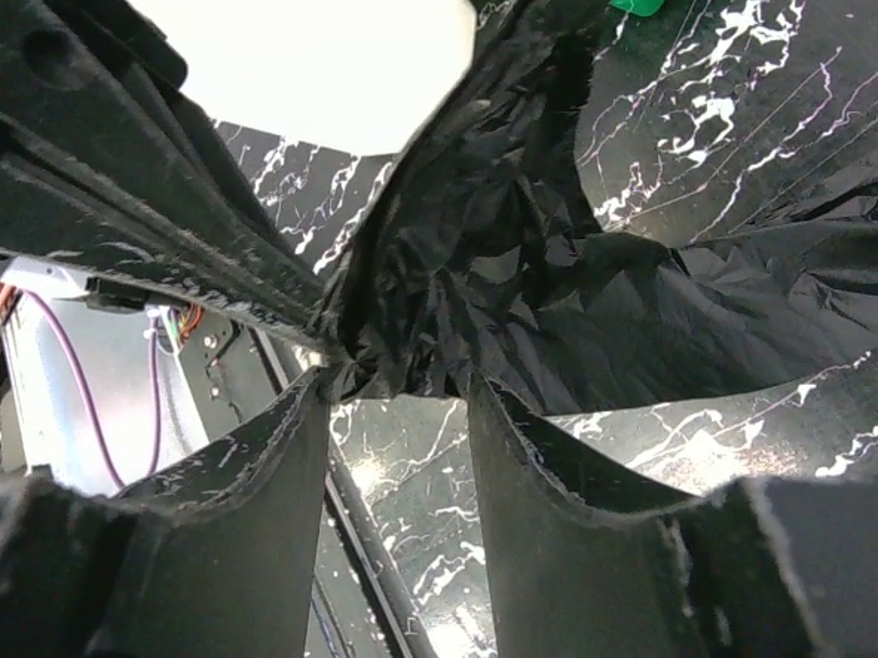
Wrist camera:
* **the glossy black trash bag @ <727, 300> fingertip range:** 23.6 cm.
